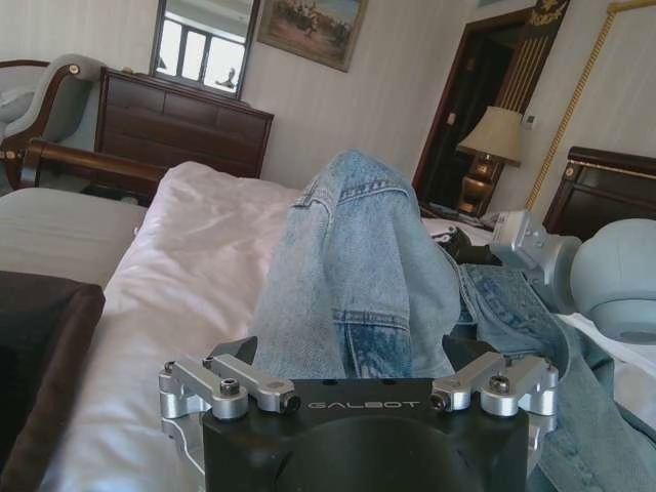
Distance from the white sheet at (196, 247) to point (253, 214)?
0.40m
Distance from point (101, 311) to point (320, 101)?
3.33m
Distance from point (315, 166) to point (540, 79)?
1.89m
